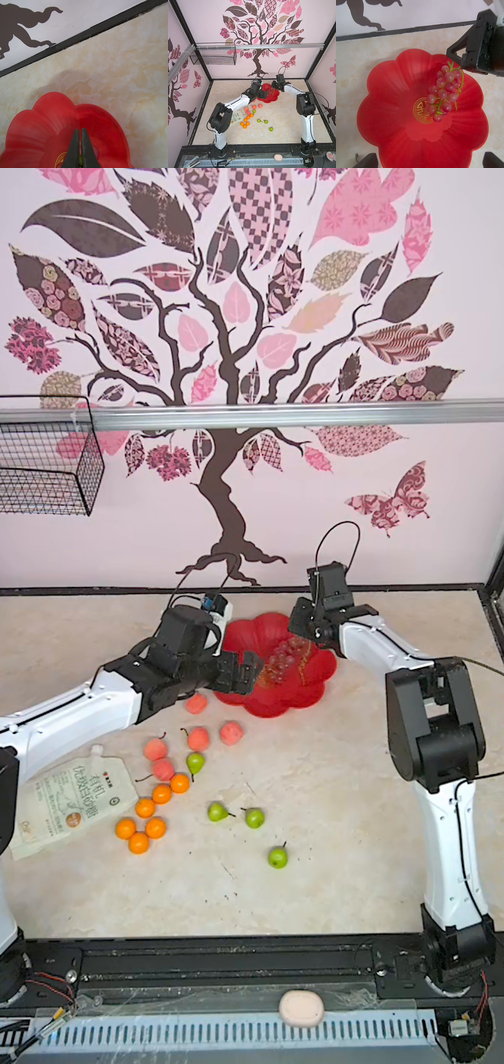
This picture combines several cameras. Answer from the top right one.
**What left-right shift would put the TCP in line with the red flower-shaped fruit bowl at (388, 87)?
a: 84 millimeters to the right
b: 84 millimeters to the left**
b: 84 millimeters to the left

